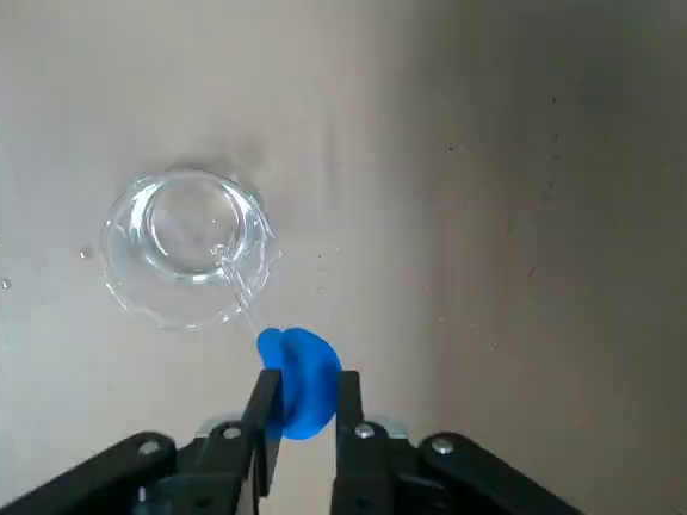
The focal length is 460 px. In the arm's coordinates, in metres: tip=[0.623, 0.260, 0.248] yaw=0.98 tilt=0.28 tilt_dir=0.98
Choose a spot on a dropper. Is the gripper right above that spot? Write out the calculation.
Dropper: at (241, 289)
Going straight down, the gripper lands at: (312, 392)
Gap right in the image ≈ -0.007 m
Gap up in the image ≈ -0.020 m, ignoring height (the point only appears above the landing spot because of the viewpoint)
Image right, in the arm's axes = (cos(yaw), sin(yaw)) = (cos(0.98), sin(0.98)) = (0.557, 0.830)
Image up, in the arm's axes = (-sin(yaw), cos(yaw)) = (-0.830, 0.557)
Move = gap right × image right + gap up × image up = -0.007 × (0.557, 0.830) + (-0.020) × (-0.830, 0.557) = (0.013, -0.017) m
New position = tip + move = (0.623, 0.260) + (0.013, -0.017) = (0.636, 0.243) m
Distance to move = √(0.013² + (-0.017)²) = 0.021 m
Lined up (within 0.02 m)? 0.021 ≥ 0.02, so no
